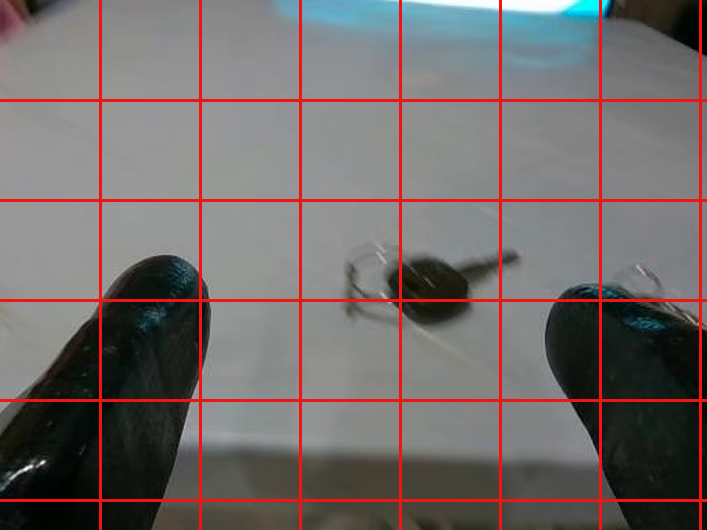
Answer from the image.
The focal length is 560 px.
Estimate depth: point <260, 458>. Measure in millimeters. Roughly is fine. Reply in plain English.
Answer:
Depth: 179 mm.
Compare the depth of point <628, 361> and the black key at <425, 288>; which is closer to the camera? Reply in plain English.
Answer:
I'd say point <628, 361>.
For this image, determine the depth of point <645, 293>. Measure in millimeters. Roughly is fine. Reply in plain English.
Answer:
Estimated at 263 mm.
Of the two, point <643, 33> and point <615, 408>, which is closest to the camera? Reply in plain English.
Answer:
Point <615, 408>, by the look of it.
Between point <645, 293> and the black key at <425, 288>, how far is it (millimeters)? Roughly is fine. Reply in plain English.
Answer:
Around 110 mm.
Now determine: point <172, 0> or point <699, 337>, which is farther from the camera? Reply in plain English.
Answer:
point <172, 0>
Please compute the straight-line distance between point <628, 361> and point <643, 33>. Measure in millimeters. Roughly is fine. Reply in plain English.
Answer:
They're about 926 mm apart.
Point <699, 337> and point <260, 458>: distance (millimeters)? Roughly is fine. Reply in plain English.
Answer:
About 140 mm.
